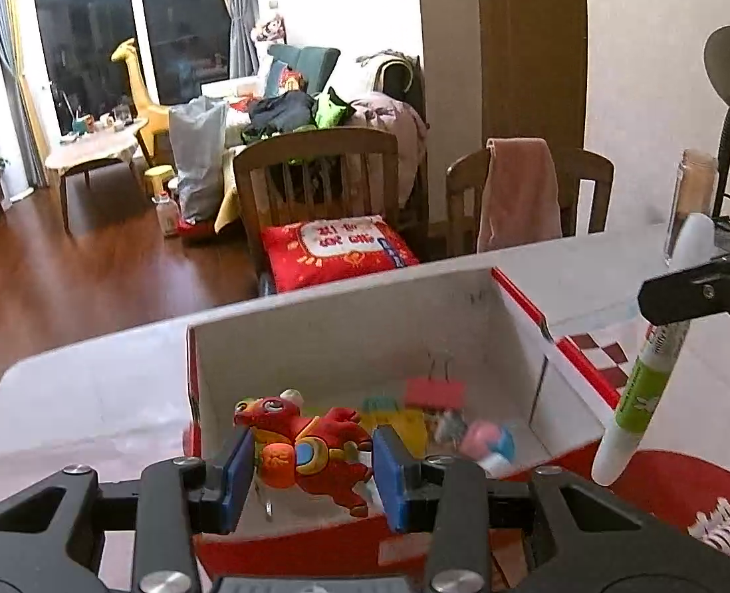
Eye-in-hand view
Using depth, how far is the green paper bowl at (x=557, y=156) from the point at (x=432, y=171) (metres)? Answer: Not in view.
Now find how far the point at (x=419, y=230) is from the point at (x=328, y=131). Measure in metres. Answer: 1.12 meters.
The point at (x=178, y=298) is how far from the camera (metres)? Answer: 2.09 meters.
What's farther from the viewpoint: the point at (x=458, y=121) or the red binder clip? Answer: The point at (x=458, y=121).
